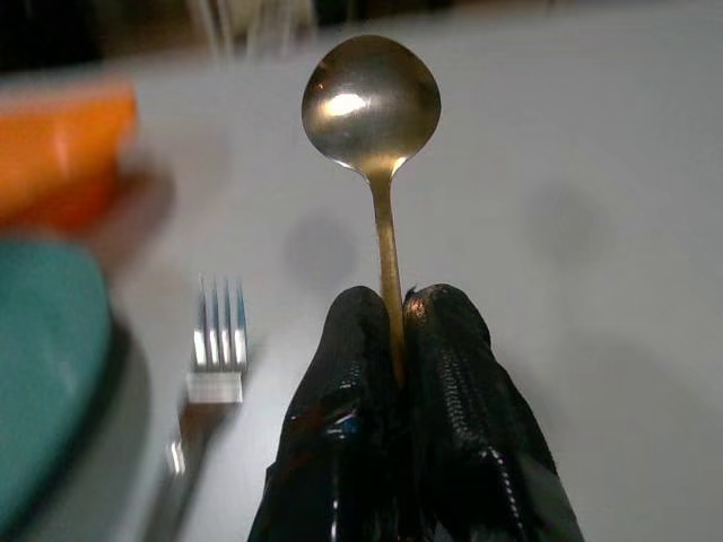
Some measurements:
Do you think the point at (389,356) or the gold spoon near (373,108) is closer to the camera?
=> Should be the point at (389,356).
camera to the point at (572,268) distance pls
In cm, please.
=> Around 19.1 cm.
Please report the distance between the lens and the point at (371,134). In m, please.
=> Depth: 0.127 m.
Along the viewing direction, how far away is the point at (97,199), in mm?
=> Roughly 287 mm.
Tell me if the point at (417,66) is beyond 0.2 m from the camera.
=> no
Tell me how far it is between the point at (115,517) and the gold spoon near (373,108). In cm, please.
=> Straight line: 14.9 cm.
